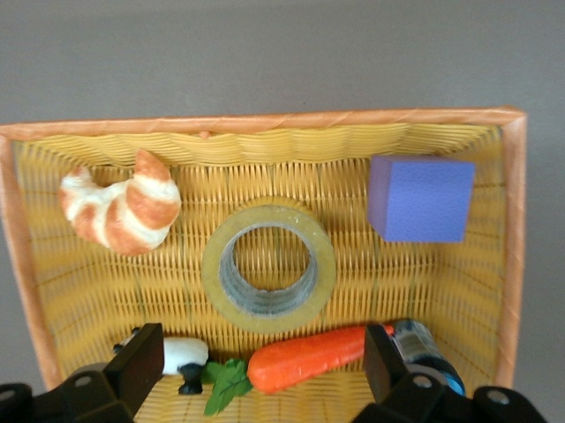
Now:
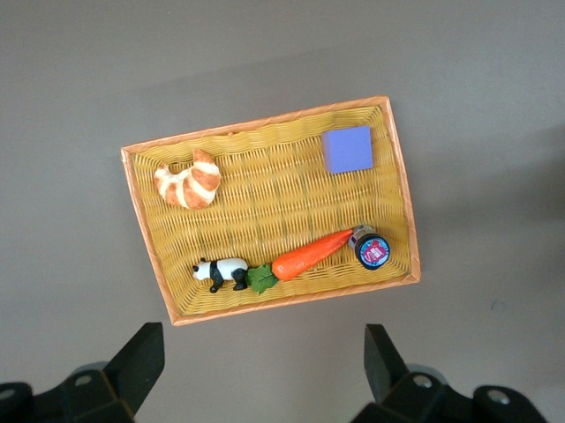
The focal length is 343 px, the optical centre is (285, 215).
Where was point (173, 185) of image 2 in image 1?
[90, 210]
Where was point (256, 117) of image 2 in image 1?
[261, 107]
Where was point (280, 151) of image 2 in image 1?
[293, 173]
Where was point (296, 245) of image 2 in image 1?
[294, 332]
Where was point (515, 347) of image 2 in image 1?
out of view
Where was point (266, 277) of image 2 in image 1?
[234, 383]
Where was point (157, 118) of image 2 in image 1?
[86, 81]
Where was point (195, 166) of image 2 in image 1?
[134, 183]
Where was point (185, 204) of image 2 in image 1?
[109, 246]
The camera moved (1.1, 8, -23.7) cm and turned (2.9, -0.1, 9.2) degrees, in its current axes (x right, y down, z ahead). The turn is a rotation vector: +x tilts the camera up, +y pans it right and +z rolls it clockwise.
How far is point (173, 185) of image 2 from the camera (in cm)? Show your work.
Same point in image 1: (90, 210)
Lens distortion: small
Corrected for the turn = (90, 210) rotated by (-2.9, 0.1, -9.2) degrees = (93, 259)
Shift in x = 93 - 173 = -80 px
Pixels from centre = 93 - 285 = -192 px
Depth = (focal length × move right - pixels from centre × move ahead) / shift = (343 × 1.1 - (-192) × (-23.7)) / (-80) = (377.3 - 4550.4) / (-80) = -4173.1 / (-80) = 52.2 cm
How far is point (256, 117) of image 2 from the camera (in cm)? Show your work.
Same point in image 1: (261, 107)
Lens distortion: small
Corrected for the turn = (261, 107) rotated by (-2.9, 0.1, -9.2) degrees = (247, 131)
Shift in y = 131 - 117 = 14 px
Pixels from centre = 131 - 215 = -84 px
Depth = (focal length × move down - pixels from centre × move ahead) / shift = (343 × 8 - (-84) × (-23.7)) / 14 = (2744 - 1990.8) / 14 = 753.2 / 14 = 53.8 cm
